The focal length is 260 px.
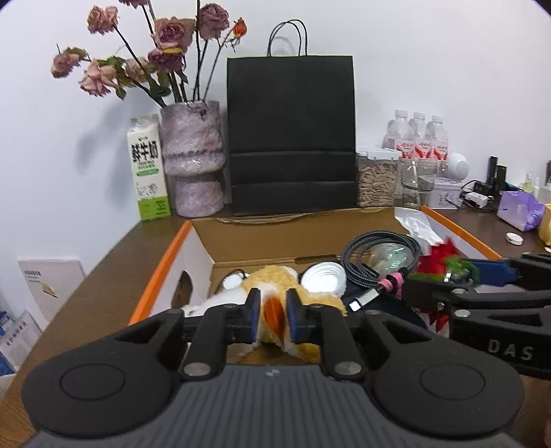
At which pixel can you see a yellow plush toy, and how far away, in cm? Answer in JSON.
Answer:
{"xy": [276, 276], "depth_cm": 21.3}

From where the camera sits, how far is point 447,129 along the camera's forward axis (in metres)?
0.570

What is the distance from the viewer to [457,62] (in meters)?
0.483

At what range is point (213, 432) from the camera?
0.123 feet

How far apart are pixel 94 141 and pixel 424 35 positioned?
0.951 meters

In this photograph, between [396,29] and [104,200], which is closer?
[396,29]

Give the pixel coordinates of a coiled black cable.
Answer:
(382, 255)

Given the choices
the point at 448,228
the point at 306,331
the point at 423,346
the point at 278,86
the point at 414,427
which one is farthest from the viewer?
the point at 278,86

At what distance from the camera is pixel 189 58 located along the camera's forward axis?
470mm

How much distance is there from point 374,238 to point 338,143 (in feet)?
0.876

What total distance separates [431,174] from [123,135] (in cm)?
78.7

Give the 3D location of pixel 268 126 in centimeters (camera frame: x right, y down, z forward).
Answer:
(-1.0, -19.9, 46.8)

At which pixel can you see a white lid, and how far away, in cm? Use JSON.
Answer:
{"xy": [324, 279], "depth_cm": 22.6}

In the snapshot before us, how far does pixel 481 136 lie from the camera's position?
573 mm

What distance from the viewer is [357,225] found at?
1.088 feet

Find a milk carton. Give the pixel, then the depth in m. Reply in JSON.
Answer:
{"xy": [148, 172], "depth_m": 0.497}

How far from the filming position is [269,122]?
0.464 metres

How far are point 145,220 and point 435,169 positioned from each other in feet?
2.368

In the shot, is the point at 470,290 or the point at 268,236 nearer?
the point at 470,290

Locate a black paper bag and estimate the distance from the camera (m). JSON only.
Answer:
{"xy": [291, 138], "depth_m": 0.476}

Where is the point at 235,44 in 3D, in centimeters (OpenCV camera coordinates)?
(-5.9, -28.8, 32.0)

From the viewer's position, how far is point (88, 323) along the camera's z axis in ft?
0.755

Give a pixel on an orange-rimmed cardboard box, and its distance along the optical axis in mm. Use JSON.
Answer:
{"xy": [165, 255], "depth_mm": 227}
